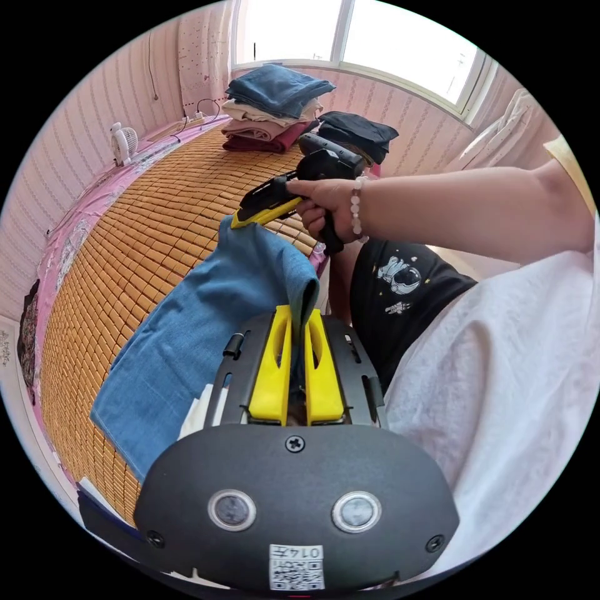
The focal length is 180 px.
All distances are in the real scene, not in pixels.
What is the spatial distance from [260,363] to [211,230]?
1.315 ft

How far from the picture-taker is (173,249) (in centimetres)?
34.2

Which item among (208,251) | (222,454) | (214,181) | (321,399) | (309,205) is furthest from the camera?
(214,181)

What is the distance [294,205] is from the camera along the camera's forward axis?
218 millimetres

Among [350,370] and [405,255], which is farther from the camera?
[405,255]

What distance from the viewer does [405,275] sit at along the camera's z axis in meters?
0.239

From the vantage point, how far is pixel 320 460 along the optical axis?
0.041m

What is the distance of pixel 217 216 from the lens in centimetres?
37.8

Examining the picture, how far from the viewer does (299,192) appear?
0.198m

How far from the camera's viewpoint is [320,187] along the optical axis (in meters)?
0.180

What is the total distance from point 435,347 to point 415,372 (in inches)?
1.34

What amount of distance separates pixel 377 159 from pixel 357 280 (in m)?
0.588

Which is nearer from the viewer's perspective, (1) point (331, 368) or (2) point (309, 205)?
(1) point (331, 368)

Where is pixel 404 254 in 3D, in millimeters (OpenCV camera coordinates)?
(171, -86, 257)

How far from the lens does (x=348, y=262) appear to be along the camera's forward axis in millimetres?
368

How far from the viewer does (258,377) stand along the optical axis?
73 millimetres

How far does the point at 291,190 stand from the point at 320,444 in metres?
0.250

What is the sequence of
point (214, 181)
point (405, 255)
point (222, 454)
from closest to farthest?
point (222, 454), point (405, 255), point (214, 181)

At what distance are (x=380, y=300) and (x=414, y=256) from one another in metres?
0.094

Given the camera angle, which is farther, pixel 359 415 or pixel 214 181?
pixel 214 181

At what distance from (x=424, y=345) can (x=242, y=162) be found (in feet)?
2.327

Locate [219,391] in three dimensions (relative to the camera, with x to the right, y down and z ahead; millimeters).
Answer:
(-35, 36, 65)

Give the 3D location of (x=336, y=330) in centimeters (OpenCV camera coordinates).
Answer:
(2.0, 1.4, 9.8)
